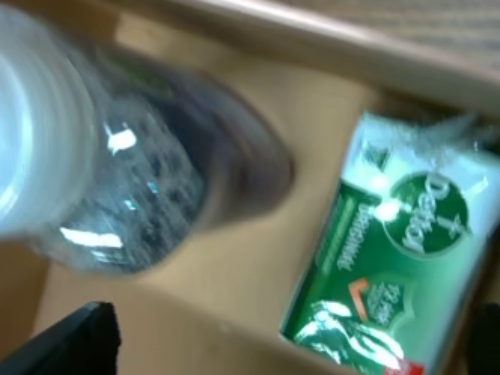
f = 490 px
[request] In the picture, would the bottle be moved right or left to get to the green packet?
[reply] right
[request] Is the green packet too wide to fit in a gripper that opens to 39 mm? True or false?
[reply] True
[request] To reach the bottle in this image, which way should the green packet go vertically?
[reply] up
